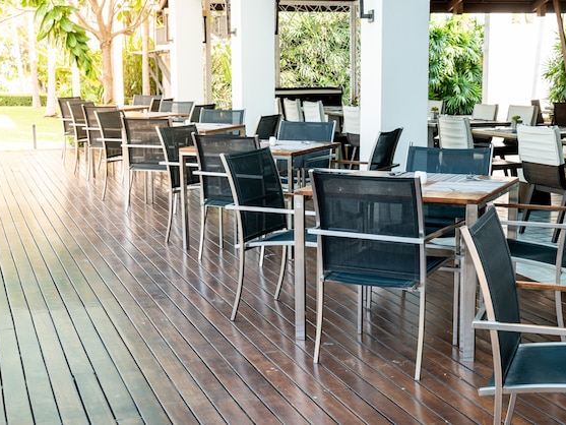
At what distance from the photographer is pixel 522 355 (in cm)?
292

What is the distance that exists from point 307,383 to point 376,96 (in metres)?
4.06

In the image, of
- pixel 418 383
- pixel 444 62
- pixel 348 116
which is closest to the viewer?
pixel 418 383

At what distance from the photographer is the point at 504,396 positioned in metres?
3.58

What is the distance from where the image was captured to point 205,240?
7.03m

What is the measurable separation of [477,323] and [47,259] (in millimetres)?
4481

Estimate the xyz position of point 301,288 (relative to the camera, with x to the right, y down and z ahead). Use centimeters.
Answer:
(9, 39, 442)

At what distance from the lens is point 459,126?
25.2ft

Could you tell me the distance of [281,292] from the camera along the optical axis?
5.38 m

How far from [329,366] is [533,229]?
12.6 ft

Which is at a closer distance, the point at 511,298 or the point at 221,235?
the point at 511,298

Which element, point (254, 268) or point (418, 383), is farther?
point (254, 268)

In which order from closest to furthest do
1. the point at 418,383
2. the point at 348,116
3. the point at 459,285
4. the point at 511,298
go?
1. the point at 511,298
2. the point at 418,383
3. the point at 459,285
4. the point at 348,116

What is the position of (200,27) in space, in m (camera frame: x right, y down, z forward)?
(-1.35, -3.02, 14.10)

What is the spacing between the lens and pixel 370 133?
24.9ft

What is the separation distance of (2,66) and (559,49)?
27920 mm

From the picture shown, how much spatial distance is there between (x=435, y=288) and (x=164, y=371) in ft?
6.94

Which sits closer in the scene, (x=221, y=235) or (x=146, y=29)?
(x=221, y=235)

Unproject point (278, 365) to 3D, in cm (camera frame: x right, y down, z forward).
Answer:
(-2, 72, 406)

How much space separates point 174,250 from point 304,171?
1.19 meters

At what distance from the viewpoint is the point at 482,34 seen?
21650 millimetres

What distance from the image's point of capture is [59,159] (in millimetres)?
13559

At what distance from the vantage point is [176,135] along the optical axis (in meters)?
7.19
